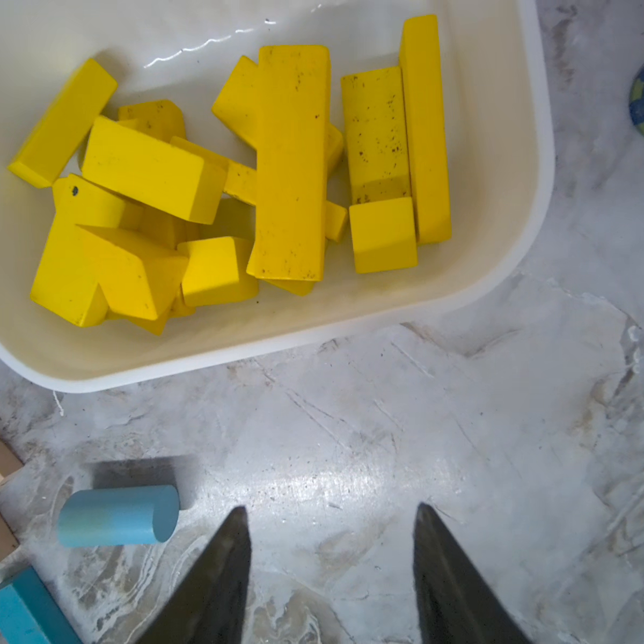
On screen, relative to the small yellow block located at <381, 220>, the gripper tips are lower.
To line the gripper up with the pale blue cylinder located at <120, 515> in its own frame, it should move 12.3 cm to the left and 9.8 cm down.
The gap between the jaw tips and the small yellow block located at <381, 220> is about 12.0 cm.
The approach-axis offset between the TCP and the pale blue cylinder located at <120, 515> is 7.5 cm.
